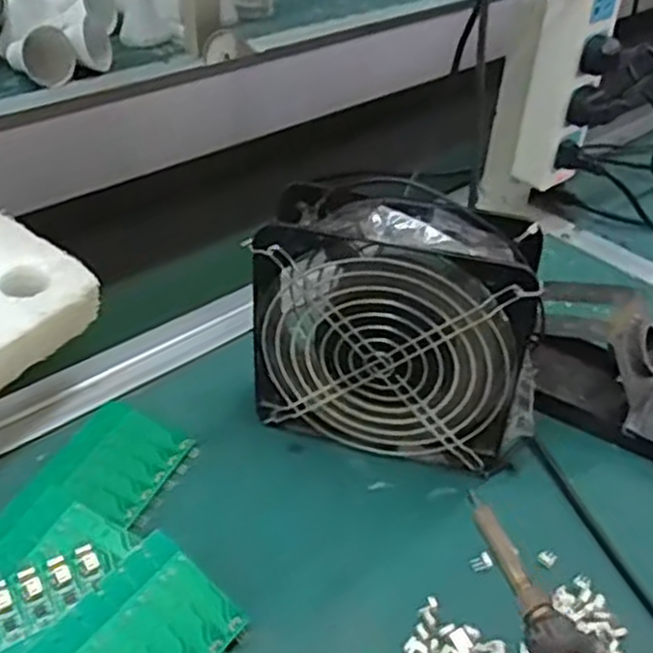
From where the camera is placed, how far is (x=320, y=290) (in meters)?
0.414

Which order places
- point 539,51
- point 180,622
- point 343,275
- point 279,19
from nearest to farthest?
point 180,622 → point 343,275 → point 539,51 → point 279,19

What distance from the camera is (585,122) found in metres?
0.631

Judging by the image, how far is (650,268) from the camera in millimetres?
644

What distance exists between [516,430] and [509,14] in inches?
14.04

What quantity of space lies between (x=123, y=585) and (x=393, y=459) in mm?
178

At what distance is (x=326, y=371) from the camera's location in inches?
17.57

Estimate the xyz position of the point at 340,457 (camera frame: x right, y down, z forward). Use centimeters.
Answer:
(0.9, 8.0, 47.3)

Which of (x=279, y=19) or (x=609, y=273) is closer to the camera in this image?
(x=609, y=273)

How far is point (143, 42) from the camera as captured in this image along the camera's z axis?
1.005 m

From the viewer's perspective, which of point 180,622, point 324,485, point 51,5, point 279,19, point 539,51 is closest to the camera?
point 180,622

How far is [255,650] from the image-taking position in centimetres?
37.5

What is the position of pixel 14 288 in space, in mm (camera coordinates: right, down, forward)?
(-179, -22, 442)

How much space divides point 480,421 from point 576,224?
34.5 cm

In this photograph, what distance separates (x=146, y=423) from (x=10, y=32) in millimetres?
654

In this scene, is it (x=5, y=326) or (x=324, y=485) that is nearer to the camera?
(x=5, y=326)

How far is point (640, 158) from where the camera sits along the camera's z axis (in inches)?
30.83

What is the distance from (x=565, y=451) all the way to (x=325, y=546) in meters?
0.163

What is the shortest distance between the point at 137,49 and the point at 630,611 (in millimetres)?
885

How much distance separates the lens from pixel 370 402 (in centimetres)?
45.1

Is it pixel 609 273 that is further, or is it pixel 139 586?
pixel 609 273

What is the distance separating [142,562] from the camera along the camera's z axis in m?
0.373

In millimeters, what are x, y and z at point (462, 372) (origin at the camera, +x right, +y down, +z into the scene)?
(74, 25, 421)
